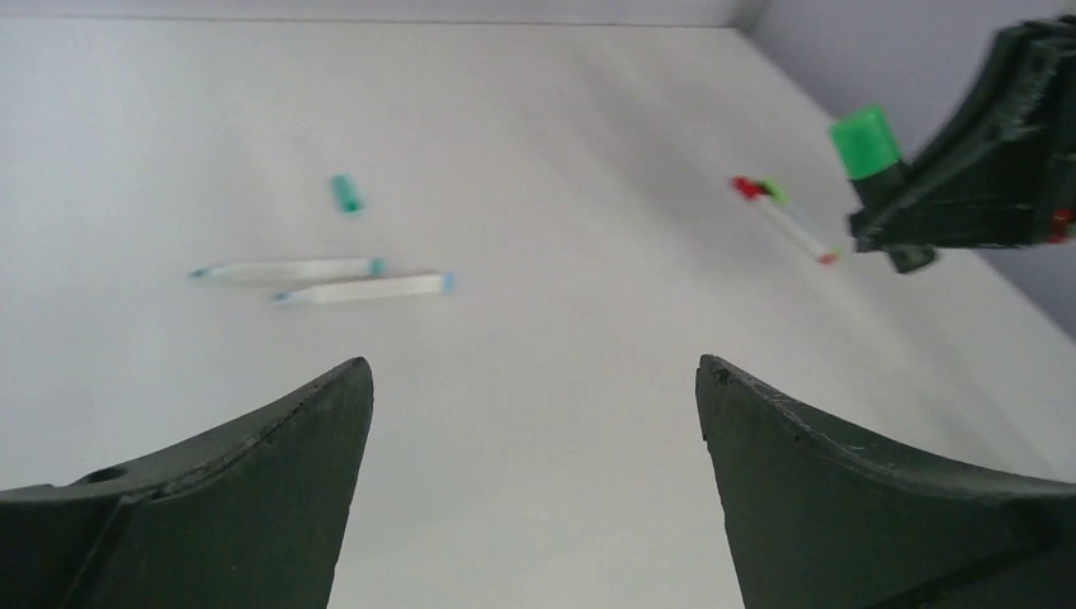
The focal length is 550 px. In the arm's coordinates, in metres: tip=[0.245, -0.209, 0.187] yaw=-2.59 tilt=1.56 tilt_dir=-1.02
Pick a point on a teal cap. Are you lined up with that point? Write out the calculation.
Teal cap: at (860, 133)
Where the gripper would land if it went straight down: (447, 548)
Gap right in the picture ≈ 0.180 m
Gap up in the picture ≈ 0.176 m
Picture right, in the arm's axes = (cos(yaw), sin(yaw)) = (cos(-2.59), sin(-2.59)) = (-0.852, -0.524)
Picture up, in the arm's axes = (-sin(yaw), cos(yaw)) = (0.524, -0.852)
Move = gap right × picture right + gap up × picture up = 0.180 × (-0.852, -0.524) + 0.176 × (0.524, -0.852) = (-0.061, -0.244) m
Target = tip + move = (0.245, -0.209) + (-0.061, -0.244) = (0.184, -0.453) m
Length of the move = √((-0.061)² + (-0.244)²) = 0.252 m
Lined up (within 0.02 m)? 0.252 ≥ 0.02, so no
